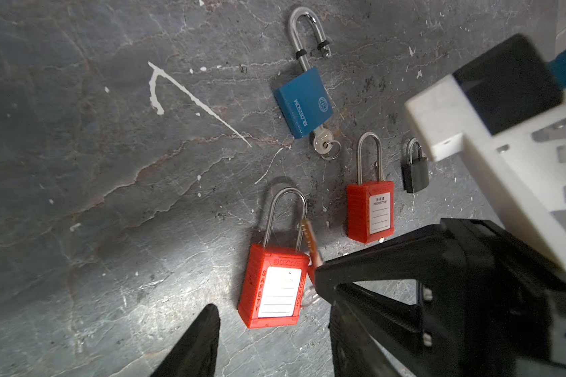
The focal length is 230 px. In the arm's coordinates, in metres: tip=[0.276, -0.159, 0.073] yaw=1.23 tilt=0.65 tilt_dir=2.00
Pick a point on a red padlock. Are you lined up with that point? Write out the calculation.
Red padlock: pixel (275, 285)
Where the gripper would land if lowered straight down: (226, 269)
Gap right in the picture ≈ 0.026 m
Gap up in the picture ≈ -0.009 m
Picture right, in the arm's axes = (cos(yaw), sin(yaw)) = (cos(1.23), sin(1.23)) = (0.334, 0.942)
Picture up, in the arm's axes = (-sin(yaw), cos(yaw)) = (-0.942, 0.334)
Move = gap right * picture right + gap up * picture up = 0.026 * (0.334, 0.942) + (-0.009) * (-0.942, 0.334) = (0.017, 0.021) m
New position = tip + move = (0.276, -0.159) + (0.017, 0.021) = (0.293, -0.138) m
Distance to move = sqrt(0.017^2 + 0.021^2) = 0.027 m
Lined up (within 0.02 m)? 0.027 >= 0.02, so no
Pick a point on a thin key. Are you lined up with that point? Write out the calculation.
Thin key: pixel (310, 240)
Where the gripper would land if lowered straight down: (226, 269)
Gap right in the picture ≈ 0.060 m
Gap up in the picture ≈ 0.014 m
Picture right, in the arm's axes = (cos(yaw), sin(yaw)) = (cos(1.23), sin(1.23)) = (0.334, 0.942)
Picture up, in the arm's axes = (-sin(yaw), cos(yaw)) = (-0.942, 0.334)
Move = gap right * picture right + gap up * picture up = 0.060 * (0.334, 0.942) + 0.014 * (-0.942, 0.334) = (0.007, 0.061) m
New position = tip + move = (0.276, -0.159) + (0.007, 0.061) = (0.283, -0.098) m
Distance to move = sqrt(0.007^2 + 0.061^2) = 0.061 m
Lined up (within 0.02 m)? 0.061 >= 0.02, so no
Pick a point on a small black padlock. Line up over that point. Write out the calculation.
Small black padlock: pixel (415, 170)
Where the gripper would land if lowered straight down: (226, 269)
Gap right in the picture ≈ 0.194 m
Gap up in the picture ≈ 0.067 m
Picture right, in the arm's axes = (cos(yaw), sin(yaw)) = (cos(1.23), sin(1.23)) = (0.334, 0.942)
Picture up, in the arm's axes = (-sin(yaw), cos(yaw)) = (-0.942, 0.334)
Move = gap right * picture right + gap up * picture up = 0.194 * (0.334, 0.942) + 0.067 * (-0.942, 0.334) = (0.002, 0.205) m
New position = tip + move = (0.276, -0.159) + (0.002, 0.205) = (0.278, 0.046) m
Distance to move = sqrt(0.002^2 + 0.205^2) = 0.205 m
Already lined up (within 0.02 m)? 0.205 >= 0.02, so no
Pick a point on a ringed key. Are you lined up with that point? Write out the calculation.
Ringed key: pixel (323, 141)
Where the gripper would land if lowered straight down: (226, 269)
Gap right in the picture ≈ 0.071 m
Gap up in the picture ≈ 0.084 m
Picture right, in the arm's axes = (cos(yaw), sin(yaw)) = (cos(1.23), sin(1.23)) = (0.334, 0.942)
Picture up, in the arm's axes = (-sin(yaw), cos(yaw)) = (-0.942, 0.334)
Move = gap right * picture right + gap up * picture up = 0.071 * (0.334, 0.942) + 0.084 * (-0.942, 0.334) = (-0.055, 0.095) m
New position = tip + move = (0.276, -0.159) + (-0.055, 0.095) = (0.221, -0.064) m
Distance to move = sqrt((-0.055)^2 + 0.095^2) = 0.110 m
Lined up (within 0.02 m)? 0.110 >= 0.02, so no
